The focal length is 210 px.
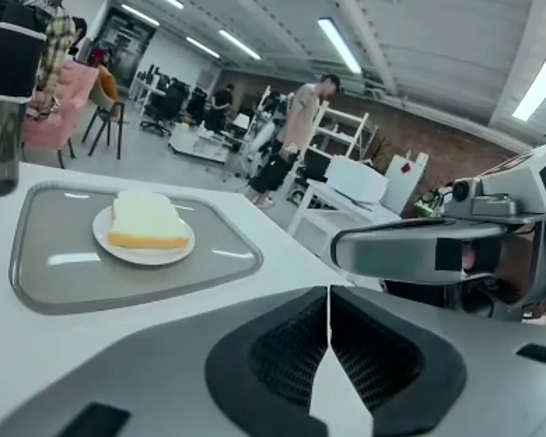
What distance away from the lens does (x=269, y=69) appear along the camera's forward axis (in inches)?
186.29

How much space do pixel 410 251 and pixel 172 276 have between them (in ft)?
0.96

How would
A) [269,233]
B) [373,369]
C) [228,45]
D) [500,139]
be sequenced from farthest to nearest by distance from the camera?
[228,45]
[500,139]
[269,233]
[373,369]

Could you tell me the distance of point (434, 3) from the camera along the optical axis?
1019 mm

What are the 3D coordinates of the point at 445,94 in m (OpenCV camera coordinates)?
(2.809, -2.023, 2.357)

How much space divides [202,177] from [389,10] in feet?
10.85

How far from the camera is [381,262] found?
112mm

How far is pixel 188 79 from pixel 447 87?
618.5 centimetres

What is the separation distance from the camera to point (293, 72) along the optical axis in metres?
4.39

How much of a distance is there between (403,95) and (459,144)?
1.51m

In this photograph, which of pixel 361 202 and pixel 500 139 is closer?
pixel 361 202

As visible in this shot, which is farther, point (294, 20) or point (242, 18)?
point (242, 18)

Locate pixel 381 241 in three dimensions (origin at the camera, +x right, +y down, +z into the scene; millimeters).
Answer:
(60, 15, 111)

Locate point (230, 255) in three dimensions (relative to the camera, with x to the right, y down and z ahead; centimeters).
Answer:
(-7.6, 6.6, 39.2)

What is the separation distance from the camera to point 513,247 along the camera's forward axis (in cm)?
8.0

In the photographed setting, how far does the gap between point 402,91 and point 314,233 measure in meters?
3.29

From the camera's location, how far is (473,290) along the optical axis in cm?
11.7

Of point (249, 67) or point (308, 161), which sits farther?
point (249, 67)

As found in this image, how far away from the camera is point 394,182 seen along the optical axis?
286.3 centimetres

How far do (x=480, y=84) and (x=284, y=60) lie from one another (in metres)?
4.22

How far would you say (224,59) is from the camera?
4860 mm

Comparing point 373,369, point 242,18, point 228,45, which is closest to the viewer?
point 373,369

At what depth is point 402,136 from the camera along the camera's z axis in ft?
10.40
